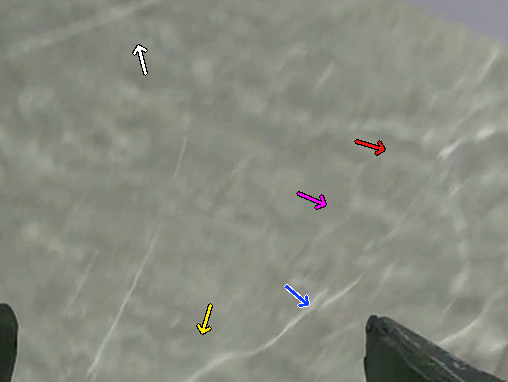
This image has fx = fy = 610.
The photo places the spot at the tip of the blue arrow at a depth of 31.0 centimeters.
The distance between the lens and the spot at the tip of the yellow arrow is 28.3 centimeters.
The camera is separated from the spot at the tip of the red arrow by 40.0 centimeters.
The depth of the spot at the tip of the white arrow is 39.8 centimeters.
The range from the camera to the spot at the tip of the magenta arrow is 35.6 centimeters.
